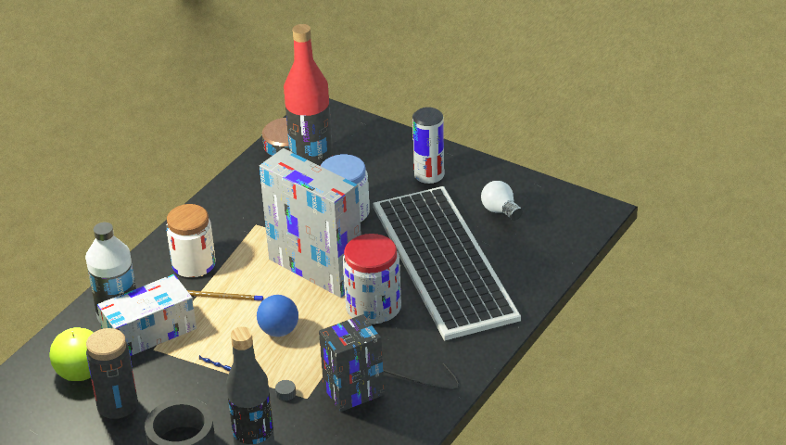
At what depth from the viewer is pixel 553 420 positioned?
11.810 ft

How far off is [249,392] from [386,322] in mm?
378

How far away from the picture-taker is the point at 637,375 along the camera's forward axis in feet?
12.115

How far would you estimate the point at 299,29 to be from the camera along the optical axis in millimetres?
2889

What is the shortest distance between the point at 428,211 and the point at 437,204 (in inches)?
0.96

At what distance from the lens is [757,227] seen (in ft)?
13.320

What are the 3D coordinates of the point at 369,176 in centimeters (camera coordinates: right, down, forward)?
(-4.2, -8.1, 306.4)

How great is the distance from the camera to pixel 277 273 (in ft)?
9.417

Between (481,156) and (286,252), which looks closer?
(286,252)

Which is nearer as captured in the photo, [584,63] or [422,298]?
[422,298]

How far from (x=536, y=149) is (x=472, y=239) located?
1.455 metres

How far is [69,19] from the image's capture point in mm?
4861

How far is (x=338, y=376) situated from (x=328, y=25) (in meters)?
2.355

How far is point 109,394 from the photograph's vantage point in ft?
8.468

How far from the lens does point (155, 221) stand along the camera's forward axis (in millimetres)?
4152

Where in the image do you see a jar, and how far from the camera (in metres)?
(111, 374), 2.555 metres

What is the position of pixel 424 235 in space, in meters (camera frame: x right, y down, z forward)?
(0.054, 0.021, 2.908)

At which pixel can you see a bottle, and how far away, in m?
(248,394), 2.455 m

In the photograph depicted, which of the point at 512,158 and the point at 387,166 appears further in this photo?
the point at 512,158
